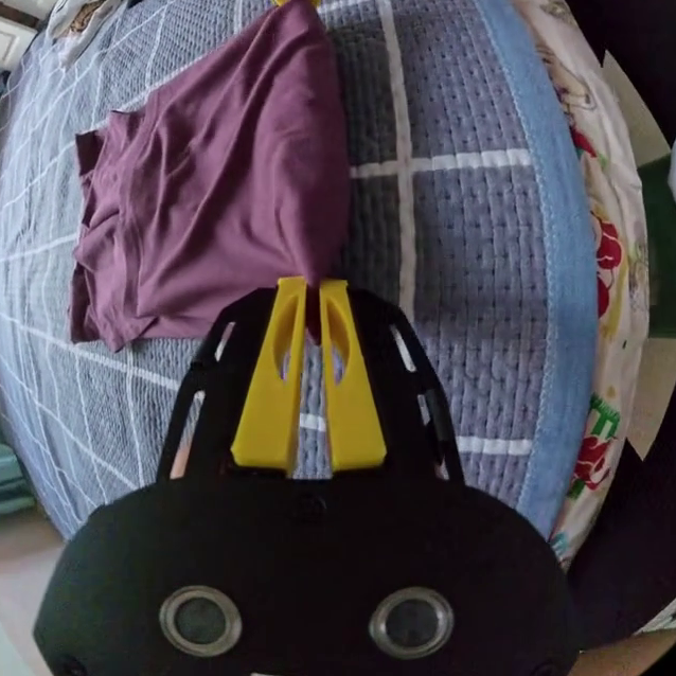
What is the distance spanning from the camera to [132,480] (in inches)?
13.78

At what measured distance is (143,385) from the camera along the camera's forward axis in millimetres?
306

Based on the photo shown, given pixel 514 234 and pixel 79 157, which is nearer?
pixel 514 234

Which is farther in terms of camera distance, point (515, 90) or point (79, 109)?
point (79, 109)

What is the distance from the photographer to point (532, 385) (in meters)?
0.17

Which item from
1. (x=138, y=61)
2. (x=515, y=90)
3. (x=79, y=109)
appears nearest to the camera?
(x=515, y=90)

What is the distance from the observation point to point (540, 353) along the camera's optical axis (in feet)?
0.54

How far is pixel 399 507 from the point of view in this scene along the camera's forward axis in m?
0.05

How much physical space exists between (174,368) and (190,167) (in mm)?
200

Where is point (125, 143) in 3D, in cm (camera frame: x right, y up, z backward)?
(-26.2, 22.8, -25.1)

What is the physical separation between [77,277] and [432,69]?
0.46 metres

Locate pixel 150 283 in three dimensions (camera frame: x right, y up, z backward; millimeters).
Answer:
(-168, 44, -232)

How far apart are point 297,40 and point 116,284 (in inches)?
12.08

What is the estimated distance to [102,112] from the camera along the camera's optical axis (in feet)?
0.93

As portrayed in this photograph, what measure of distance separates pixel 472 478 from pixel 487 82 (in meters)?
0.27

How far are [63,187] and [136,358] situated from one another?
39.4 centimetres

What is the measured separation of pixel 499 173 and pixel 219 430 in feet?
0.65

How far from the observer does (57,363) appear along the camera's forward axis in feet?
1.33

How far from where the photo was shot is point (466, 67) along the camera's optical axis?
141 millimetres

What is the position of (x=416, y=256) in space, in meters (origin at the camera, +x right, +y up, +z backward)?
(0.051, 0.050, -0.182)

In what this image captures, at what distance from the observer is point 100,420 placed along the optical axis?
1.191ft

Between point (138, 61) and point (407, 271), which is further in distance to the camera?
point (138, 61)

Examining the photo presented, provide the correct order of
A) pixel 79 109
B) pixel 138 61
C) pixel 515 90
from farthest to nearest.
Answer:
pixel 79 109, pixel 138 61, pixel 515 90
